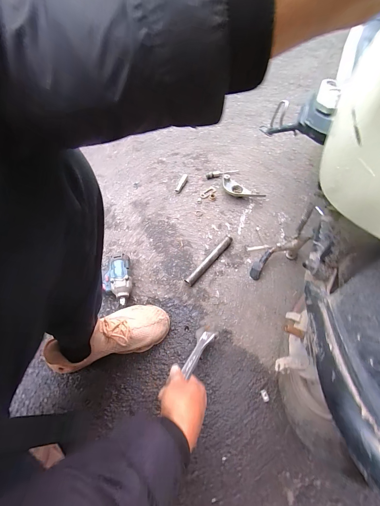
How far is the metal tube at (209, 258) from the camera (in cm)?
68.9
